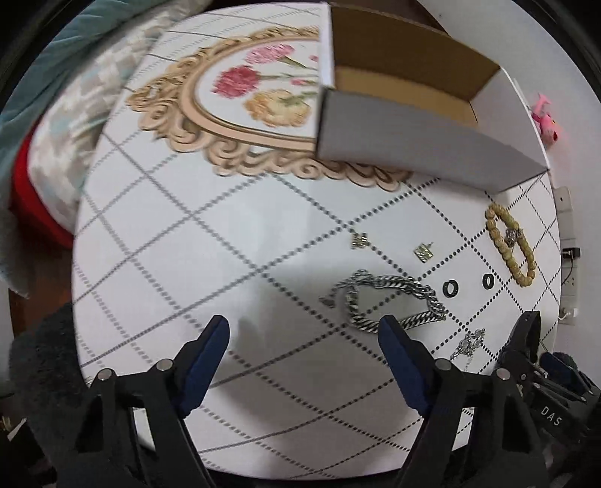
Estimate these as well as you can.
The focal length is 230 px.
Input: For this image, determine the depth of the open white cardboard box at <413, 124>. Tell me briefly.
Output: Roughly 3.8 inches.
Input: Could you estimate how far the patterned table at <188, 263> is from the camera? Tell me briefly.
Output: 5.7 inches from the camera.
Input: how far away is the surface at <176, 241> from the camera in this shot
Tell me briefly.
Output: Roughly 5.7 inches.
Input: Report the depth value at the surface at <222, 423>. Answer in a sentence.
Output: It's roughly 5.3 inches from the lens.
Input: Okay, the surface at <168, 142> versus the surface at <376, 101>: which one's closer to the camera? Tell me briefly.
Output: the surface at <376, 101>
